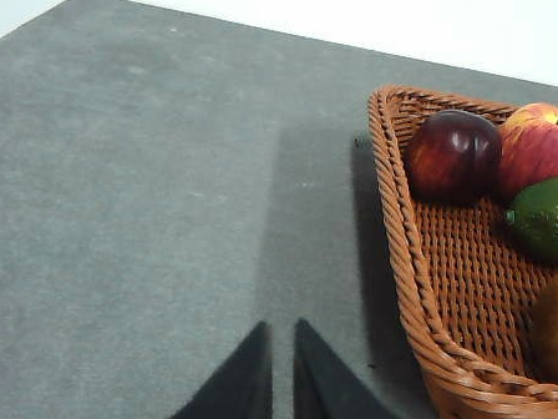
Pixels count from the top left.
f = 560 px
Please compute the straight-line distance between the red fruit at (547, 145) and the dark purple fruit at (453, 155). A rough figure will do. -> ~0.06 meters
Estimate the distance between the camera and the brown wicker basket at (462, 382). A rough figure will do. -> ~0.20 meters
Can you tell how much farther the camera is from the point at (283, 25) than from the red fruit at (547, 145)? A rough figure will do. -> ~0.33 meters
What's the 3D distance the point at (283, 25) to the brown wicker basket at (462, 382)? A rough figure will do. -> ~0.58 meters
Where along the depth axis is the dark purple fruit at (453, 155), counting from the camera? A rough figure will do. -> ~0.36 meters
Give me the range from the camera to the point at (356, 165). A rough figure will do. -> ~0.44 meters
Estimate the distance that separates the point at (439, 65) and the point at (356, 165). A rough figure will do. -> ~0.32 meters
